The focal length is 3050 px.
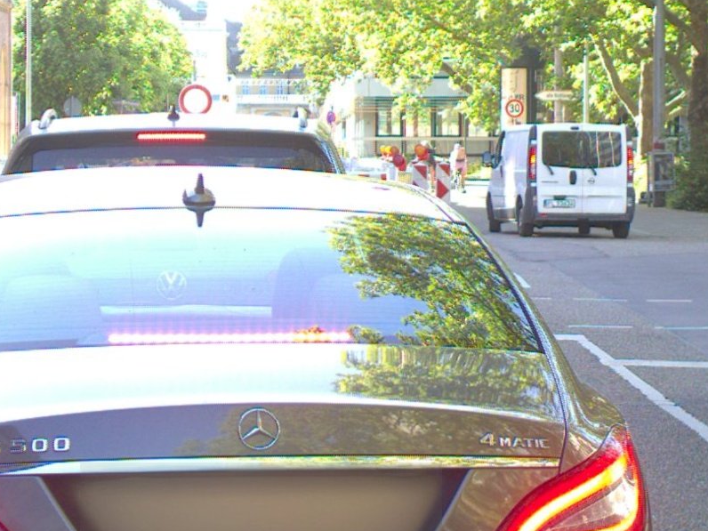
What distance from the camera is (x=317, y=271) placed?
769cm

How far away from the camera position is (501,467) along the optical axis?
5.77 metres

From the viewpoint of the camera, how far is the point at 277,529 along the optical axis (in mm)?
5744

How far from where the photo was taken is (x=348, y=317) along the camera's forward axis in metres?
6.73

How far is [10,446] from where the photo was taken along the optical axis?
573 centimetres

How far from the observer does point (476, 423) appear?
5860mm
